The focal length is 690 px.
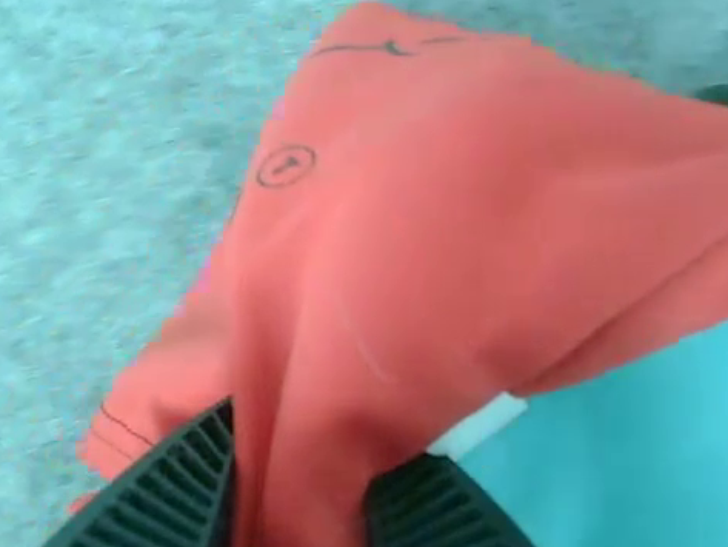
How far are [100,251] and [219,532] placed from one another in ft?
0.59

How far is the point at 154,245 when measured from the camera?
9.99 inches

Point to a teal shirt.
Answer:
[673, 478]

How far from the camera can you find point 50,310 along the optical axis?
0.25 metres

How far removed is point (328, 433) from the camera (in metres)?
0.10

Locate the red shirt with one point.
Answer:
(457, 231)

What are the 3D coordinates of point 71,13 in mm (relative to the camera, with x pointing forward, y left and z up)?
(276, 116, 103)

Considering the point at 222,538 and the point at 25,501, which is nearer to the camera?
the point at 222,538

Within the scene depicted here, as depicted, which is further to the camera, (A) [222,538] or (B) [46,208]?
(B) [46,208]

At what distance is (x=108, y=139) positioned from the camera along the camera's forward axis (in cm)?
26.4

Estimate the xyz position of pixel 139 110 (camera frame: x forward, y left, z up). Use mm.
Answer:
(265, 86, 62)

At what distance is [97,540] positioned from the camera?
8.8 cm

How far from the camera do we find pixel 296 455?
0.344 ft

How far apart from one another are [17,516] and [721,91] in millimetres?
286

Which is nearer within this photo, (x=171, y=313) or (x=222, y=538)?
(x=222, y=538)

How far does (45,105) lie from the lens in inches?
10.60

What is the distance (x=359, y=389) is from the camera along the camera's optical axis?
10.3cm

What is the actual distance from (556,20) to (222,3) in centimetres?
12.6

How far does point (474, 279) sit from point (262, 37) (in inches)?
7.65
